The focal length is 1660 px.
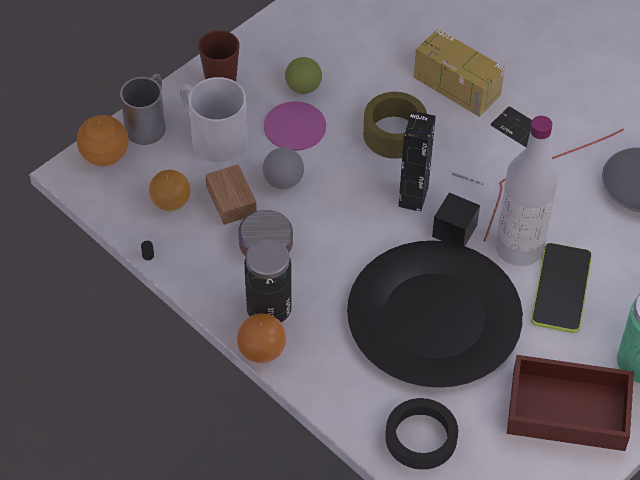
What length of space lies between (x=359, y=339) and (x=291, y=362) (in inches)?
4.23

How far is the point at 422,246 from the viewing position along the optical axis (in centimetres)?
258.2

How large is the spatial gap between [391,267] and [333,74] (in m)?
0.415

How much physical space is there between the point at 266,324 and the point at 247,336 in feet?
0.108

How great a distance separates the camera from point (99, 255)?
3.389 meters

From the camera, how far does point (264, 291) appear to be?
2.428 meters

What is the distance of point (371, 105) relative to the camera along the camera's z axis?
2704mm

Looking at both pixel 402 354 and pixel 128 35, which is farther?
pixel 128 35

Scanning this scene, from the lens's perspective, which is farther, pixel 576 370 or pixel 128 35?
pixel 128 35

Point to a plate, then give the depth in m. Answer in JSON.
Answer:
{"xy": [435, 314], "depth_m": 2.519}

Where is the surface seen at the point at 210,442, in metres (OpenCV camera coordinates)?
(-0.208, 0.384, 3.138)

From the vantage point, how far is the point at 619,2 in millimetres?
2910

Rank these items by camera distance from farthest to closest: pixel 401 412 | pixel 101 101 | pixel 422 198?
pixel 101 101 → pixel 422 198 → pixel 401 412

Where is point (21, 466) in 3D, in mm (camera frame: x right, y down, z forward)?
(-560, 425, 3105)

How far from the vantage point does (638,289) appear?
255.4 centimetres

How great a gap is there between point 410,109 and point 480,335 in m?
0.433

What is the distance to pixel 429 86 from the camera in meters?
2.789

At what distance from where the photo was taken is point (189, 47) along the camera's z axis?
3.725m
